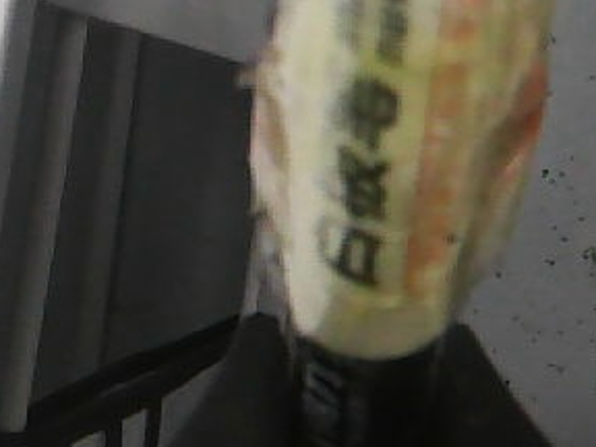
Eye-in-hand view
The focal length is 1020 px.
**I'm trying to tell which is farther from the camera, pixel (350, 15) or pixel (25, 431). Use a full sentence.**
Of pixel (350, 15) and pixel (25, 431), the one farther from the camera is pixel (25, 431).

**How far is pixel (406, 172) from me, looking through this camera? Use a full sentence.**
Seen from the camera, pixel (406, 172) lies at a depth of 8.0 cm.

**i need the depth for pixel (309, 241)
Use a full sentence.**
In camera coordinates, pixel (309, 241) has a depth of 8.8 cm.

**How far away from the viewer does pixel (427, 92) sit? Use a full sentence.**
Pixel (427, 92) lies at roughly 7.6 cm from the camera.

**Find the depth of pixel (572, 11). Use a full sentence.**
Pixel (572, 11) is at a depth of 98.7 cm.

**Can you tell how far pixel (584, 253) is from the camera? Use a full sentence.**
The range from the camera to pixel (584, 253) is 99.4 cm.

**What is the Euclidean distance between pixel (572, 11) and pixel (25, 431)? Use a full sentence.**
The 3D distance between pixel (572, 11) and pixel (25, 431) comes to 77.1 cm.

